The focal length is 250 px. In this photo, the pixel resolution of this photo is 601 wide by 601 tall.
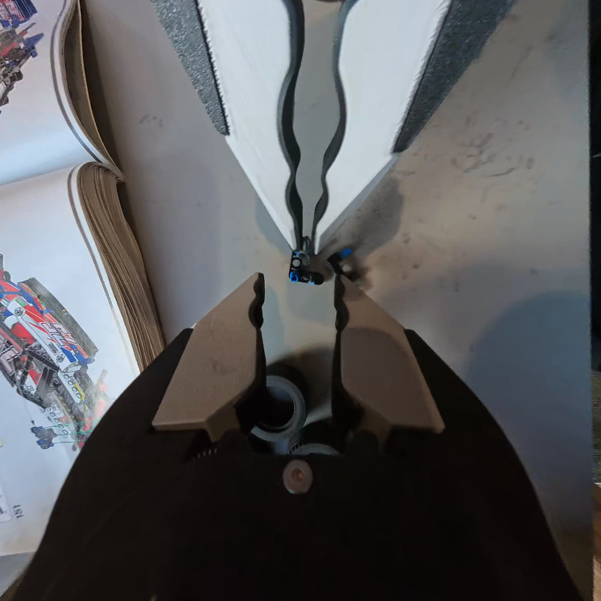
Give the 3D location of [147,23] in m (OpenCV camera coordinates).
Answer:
(-0.106, -0.193, 0.175)

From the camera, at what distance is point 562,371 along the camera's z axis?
0.157 meters

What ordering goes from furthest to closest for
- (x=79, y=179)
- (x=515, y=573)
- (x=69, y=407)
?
(x=69, y=407) > (x=79, y=179) > (x=515, y=573)

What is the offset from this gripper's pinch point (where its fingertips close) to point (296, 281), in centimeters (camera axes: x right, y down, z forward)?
(-0.2, 0.3, 0.8)

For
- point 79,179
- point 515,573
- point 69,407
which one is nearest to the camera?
point 515,573

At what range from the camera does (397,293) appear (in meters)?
0.167

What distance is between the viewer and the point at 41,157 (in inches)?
6.33

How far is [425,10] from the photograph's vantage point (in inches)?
2.41

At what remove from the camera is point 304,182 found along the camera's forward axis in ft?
0.557

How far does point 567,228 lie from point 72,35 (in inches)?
13.47

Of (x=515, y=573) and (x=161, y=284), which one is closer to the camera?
(x=515, y=573)

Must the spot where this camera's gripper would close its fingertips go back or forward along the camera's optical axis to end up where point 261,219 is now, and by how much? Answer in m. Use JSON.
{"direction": "forward", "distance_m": 0.022}

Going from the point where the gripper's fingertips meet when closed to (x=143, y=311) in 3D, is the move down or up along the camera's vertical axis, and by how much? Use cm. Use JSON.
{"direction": "down", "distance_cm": 2.2}

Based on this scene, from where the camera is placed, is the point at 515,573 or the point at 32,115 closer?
the point at 515,573

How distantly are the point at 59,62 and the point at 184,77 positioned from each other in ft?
0.225

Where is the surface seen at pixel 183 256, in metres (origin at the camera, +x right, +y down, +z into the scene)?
(-0.084, -0.031, 0.181)

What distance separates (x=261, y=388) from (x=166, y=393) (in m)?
0.026

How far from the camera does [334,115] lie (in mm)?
166

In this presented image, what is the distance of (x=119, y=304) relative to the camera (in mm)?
153

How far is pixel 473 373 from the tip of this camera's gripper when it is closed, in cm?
12.9

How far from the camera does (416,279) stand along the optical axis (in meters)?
0.165

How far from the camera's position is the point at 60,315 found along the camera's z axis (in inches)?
6.31

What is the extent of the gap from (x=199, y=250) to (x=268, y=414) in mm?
124

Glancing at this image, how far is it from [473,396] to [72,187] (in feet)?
0.692

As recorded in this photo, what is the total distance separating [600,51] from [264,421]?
0.341 metres

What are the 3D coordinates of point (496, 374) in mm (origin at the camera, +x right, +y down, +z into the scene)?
(126, 47, 161)

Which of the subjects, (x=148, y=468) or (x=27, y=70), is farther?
(x=27, y=70)
